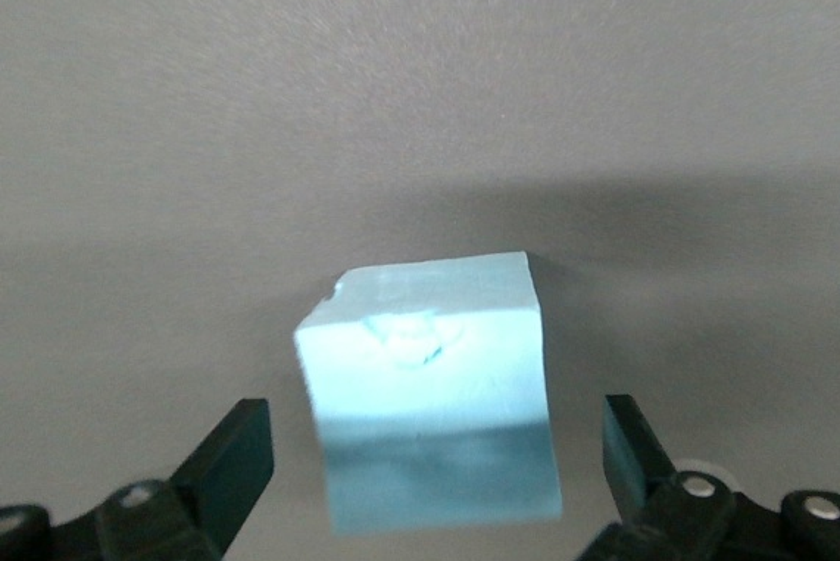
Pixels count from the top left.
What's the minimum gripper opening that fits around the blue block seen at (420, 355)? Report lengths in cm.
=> 5.7 centimetres.
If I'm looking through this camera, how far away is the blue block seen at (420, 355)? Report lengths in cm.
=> 13.7 centimetres.
